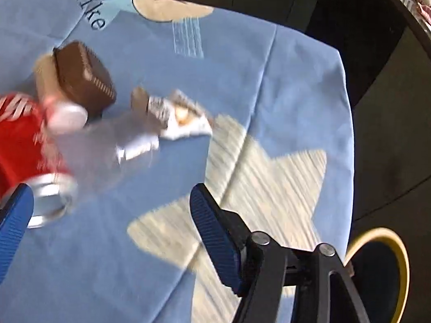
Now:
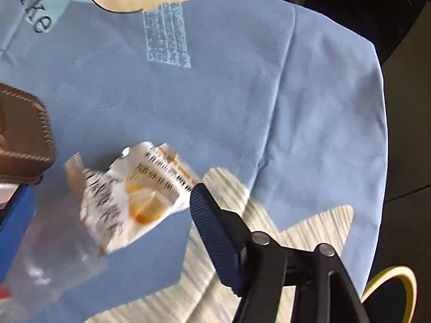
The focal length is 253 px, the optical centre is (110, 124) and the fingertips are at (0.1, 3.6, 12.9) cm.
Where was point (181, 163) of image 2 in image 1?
[199, 106]
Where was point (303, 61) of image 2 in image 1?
[281, 58]
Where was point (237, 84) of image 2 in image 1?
[235, 69]
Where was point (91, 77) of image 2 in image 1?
[135, 59]
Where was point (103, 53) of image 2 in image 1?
[143, 45]
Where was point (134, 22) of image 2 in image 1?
[165, 28]
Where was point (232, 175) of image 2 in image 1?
[233, 120]
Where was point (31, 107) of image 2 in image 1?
[101, 65]
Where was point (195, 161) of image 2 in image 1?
[209, 107]
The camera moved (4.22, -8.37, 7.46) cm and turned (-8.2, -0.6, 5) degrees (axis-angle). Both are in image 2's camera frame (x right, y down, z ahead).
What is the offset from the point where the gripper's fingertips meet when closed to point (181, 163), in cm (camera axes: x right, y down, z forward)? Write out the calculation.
Match in image 1: (199, 106)
Lens distortion: small
Corrected for the turn = (199, 106) rotated by (8.2, 0.6, -5) degrees = (201, 61)
Disparity in y = 61 - 163 = -102 px
Pixels from centre = 61 - 124 = -63 px
Depth = (focal length * move down - pixels from centre * move ahead) / disparity = (253 * (-8.37) - (-63) * 7.46) / (-102) = (-2117.61 - (-469.98)) / (-102) = -1647.63 / (-102) = 16.2 cm
Right of the camera: about 4.7 cm
Down from the camera: about 2.6 cm
Offset = (right, down, depth) - fingertips = (4.7, 2.6, 16.2) - (0.1, 3.6, 12.9) = (4.6, -1.0, 3.3) cm
Is that point where the fingertips would close? no
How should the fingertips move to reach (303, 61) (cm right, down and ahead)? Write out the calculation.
Match in image 1: (281, 58)
Lens distortion: too large to triangulate
Depth by eye: about 16.7 cm
Right of the camera: about 16.7 cm
Down from the camera: about -5.5 cm
Offset = (right, down, depth) - fingertips = (16.7, -5.5, 16.7) - (0.1, 3.6, 12.9) = (16.6, -9.1, 3.8) cm
Is that point where the fingertips would close? no
